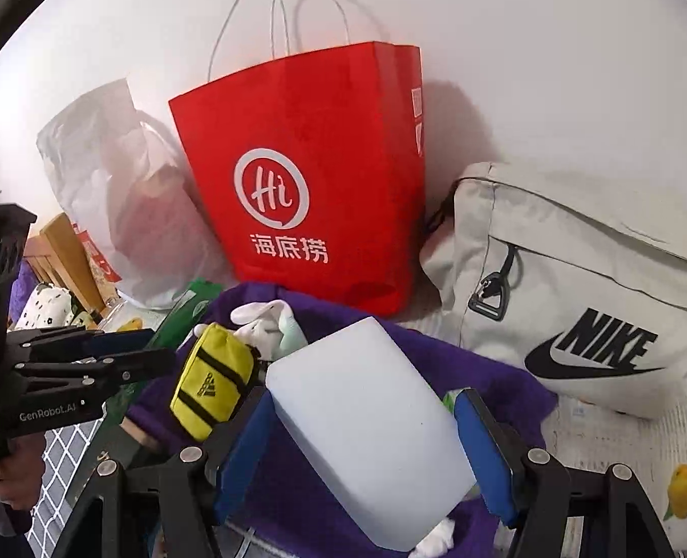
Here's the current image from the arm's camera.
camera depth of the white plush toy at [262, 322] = 306 millimeters.
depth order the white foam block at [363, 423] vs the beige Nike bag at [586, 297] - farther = The beige Nike bag.
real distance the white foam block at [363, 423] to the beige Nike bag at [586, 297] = 201 millimeters.
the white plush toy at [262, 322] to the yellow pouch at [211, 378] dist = 77 millimeters.
